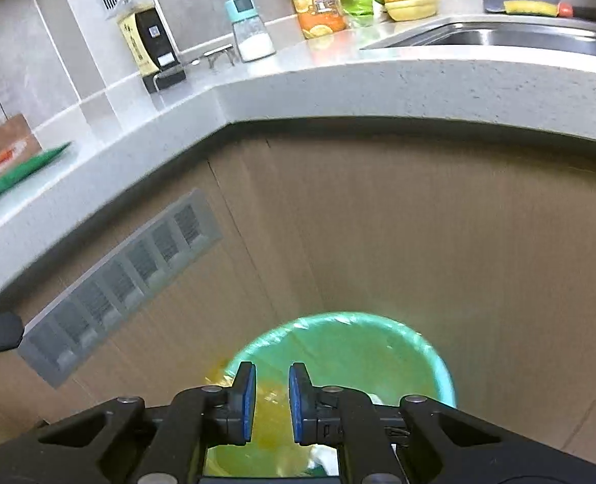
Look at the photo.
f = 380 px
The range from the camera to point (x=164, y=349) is 43 cm.
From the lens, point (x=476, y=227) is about 34 cm away.
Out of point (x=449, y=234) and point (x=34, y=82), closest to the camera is point (x=449, y=234).
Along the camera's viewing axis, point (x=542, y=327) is 33 cm out.
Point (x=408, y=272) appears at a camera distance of 43 cm.
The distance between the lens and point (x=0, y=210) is 28 cm.
